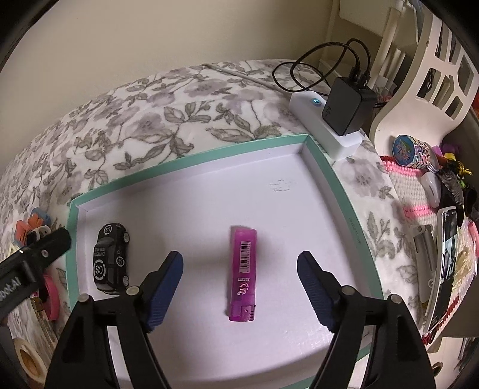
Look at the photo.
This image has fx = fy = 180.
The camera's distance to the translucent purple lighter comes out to 13.1 cm.
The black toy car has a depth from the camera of 12.4 cm.
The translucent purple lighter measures 1.9 cm across.
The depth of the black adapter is 14.5 cm.
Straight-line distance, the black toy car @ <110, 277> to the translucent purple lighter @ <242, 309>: 11.8 cm.
